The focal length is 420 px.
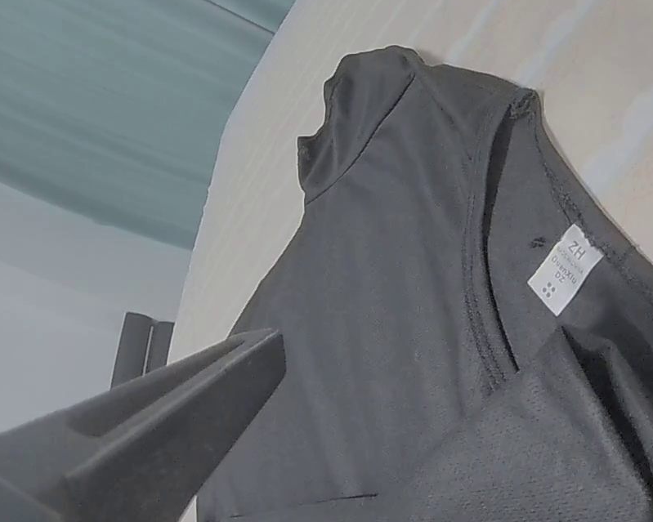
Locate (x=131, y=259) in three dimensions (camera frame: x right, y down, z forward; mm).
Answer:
(-1195, 37, 2676)

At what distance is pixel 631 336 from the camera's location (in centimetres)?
11.5

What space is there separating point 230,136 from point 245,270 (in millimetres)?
885

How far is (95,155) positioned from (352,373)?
2.43 metres

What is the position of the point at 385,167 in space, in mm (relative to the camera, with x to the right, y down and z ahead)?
(39, -63, 289)

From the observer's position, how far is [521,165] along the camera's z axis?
0.575 ft

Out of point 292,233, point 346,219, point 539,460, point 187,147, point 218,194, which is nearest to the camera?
point 539,460

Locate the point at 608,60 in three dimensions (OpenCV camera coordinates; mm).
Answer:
(118, -81, 138)

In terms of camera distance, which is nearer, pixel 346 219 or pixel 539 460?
pixel 539 460

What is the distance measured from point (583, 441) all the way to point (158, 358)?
2469 mm

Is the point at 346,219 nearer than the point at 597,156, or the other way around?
the point at 597,156

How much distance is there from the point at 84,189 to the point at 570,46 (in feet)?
9.13

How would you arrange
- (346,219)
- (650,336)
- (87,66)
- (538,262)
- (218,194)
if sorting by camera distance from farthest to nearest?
(87,66), (218,194), (346,219), (538,262), (650,336)

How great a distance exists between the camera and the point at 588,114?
14.6cm

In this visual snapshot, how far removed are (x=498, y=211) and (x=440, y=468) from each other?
11.5cm

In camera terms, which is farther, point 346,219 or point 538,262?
point 346,219

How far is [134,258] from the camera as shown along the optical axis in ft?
8.82

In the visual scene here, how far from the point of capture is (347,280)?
0.30m

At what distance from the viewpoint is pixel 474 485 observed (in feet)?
0.51

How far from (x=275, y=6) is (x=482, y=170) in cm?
165.6

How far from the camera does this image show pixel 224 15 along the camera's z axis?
1573mm

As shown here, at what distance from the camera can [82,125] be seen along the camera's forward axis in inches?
82.27

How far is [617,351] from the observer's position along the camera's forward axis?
11.8cm
